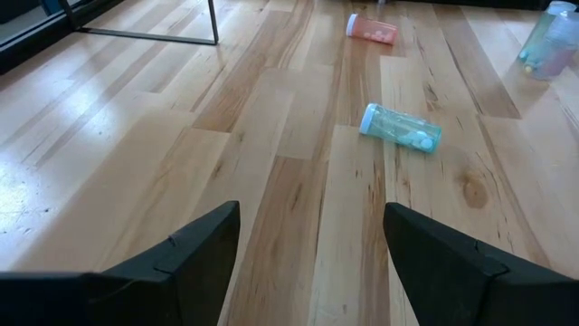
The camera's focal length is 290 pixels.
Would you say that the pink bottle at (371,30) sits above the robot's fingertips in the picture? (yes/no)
Yes.

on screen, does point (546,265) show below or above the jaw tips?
Point (546,265) appears below the jaw tips in the photo.

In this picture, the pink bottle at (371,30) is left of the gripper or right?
Looks like right.

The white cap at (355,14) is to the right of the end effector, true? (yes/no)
Yes.

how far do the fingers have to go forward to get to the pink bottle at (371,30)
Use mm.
Close to 319 mm.

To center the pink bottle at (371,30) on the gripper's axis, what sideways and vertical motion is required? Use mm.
It's 92 mm to the right and 91 mm up in the gripper's frame.

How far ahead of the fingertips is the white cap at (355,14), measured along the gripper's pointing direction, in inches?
12.9 in from the fingertips.

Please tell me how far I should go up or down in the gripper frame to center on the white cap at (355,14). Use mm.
The gripper's vertical error to the white cap at (355,14), expressed in its own frame, is 110 mm up.

